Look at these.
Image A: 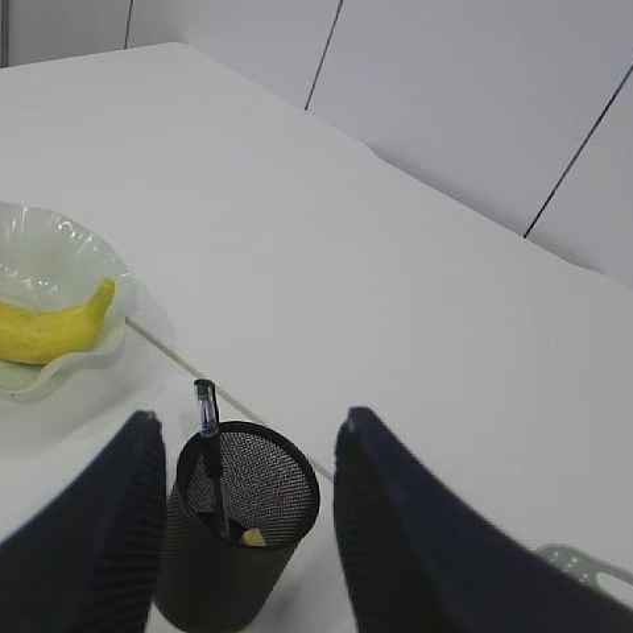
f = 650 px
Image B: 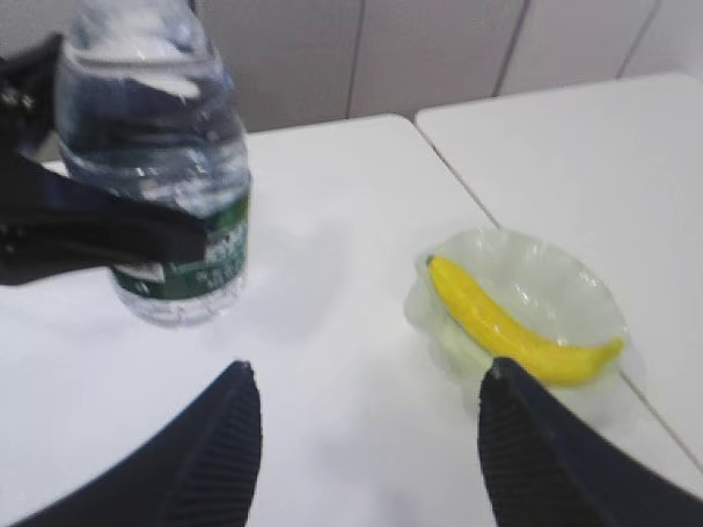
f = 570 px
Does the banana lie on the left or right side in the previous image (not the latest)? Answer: left
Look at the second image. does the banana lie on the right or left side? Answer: right
